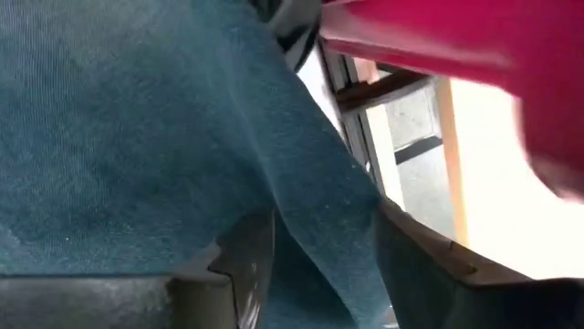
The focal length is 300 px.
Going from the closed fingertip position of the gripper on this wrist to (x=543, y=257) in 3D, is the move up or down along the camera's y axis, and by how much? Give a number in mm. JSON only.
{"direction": "down", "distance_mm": 104}

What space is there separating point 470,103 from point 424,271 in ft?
0.870

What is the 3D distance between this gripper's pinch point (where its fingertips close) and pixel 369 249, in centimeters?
2.2

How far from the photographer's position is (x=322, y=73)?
0.769 ft

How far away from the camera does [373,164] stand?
276 millimetres

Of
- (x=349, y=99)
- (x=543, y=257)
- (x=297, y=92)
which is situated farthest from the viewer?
(x=543, y=257)

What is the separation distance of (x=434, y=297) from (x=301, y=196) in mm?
55

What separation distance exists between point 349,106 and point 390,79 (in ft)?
0.133

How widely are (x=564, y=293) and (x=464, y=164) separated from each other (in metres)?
0.304

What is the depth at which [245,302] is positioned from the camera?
0.223 feet

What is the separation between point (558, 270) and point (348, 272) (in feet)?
1.563

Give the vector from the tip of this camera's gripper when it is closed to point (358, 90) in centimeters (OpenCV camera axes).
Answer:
(4.4, -8.0, 13.6)

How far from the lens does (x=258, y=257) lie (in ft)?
0.257

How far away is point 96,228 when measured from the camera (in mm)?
115

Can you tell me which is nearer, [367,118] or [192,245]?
[192,245]

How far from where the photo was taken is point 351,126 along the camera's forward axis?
0.844ft

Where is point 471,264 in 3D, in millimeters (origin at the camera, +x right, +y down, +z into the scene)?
(38, 21, 63)

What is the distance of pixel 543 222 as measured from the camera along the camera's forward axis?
1.209ft

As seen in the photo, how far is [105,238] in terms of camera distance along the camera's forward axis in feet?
0.377

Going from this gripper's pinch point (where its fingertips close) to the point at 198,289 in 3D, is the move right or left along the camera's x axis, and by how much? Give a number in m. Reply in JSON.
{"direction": "left", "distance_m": 0.024}

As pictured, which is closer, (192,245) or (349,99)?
(192,245)

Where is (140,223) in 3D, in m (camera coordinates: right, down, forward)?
(-0.060, 0.023, 0.116)

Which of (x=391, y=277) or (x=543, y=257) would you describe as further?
(x=543, y=257)

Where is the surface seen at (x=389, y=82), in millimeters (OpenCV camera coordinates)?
(81, -69, 247)

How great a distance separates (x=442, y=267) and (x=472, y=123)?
275 mm

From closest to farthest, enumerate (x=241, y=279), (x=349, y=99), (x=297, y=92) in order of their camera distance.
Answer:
(x=241, y=279) → (x=297, y=92) → (x=349, y=99)

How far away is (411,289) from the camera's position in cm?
7.6
